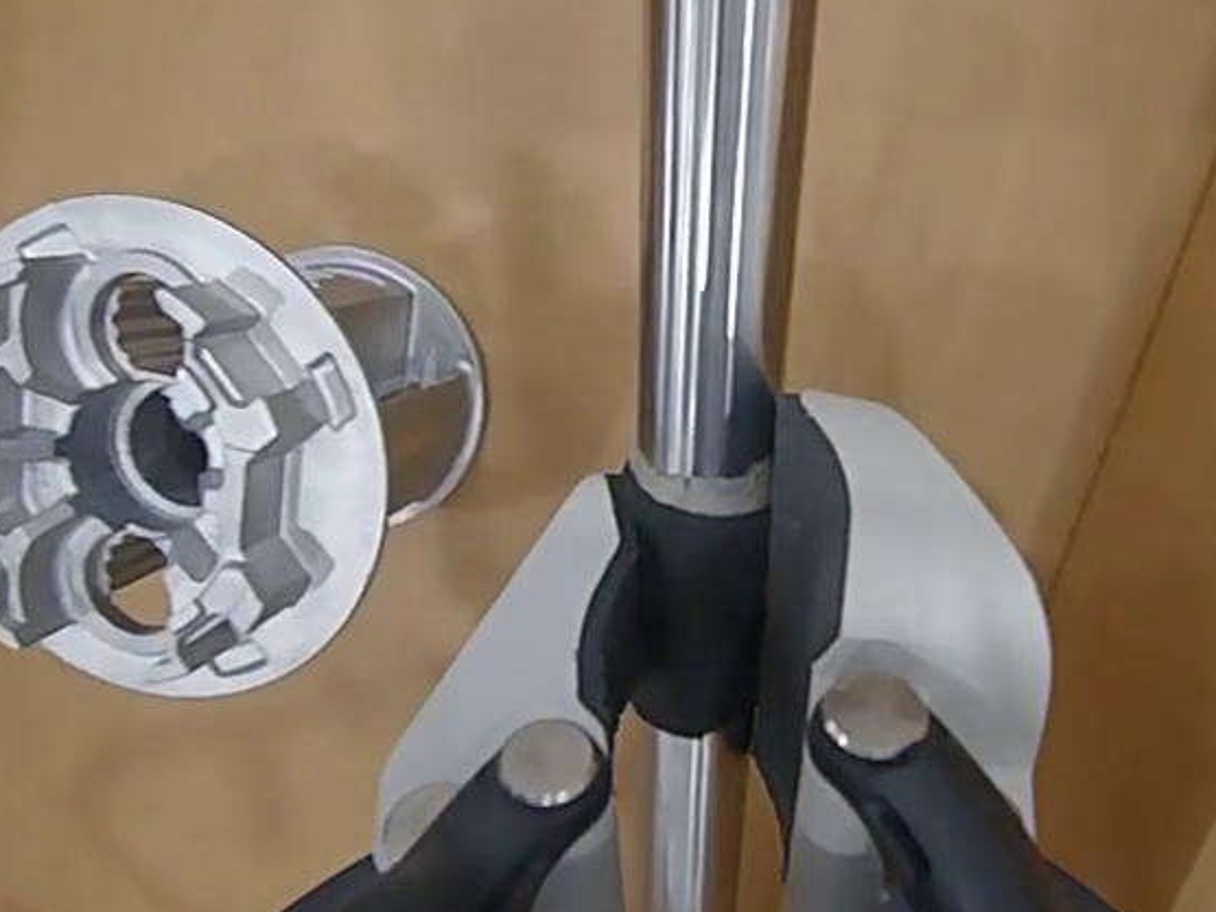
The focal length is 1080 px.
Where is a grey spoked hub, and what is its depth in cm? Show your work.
Location: (176, 434)
Endpoints: (123, 686), (237, 230)
Size in the image = sqrt((237 - 123)**2 + (686 - 230)**2) = 470 px
True size ~ 5.8 cm
Depth = focal length * true size / size in the image = 1080 * 5.8 / 470 = 13.3 cm
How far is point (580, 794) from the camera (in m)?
0.083
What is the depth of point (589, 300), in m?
0.163
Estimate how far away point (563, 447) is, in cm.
16.8
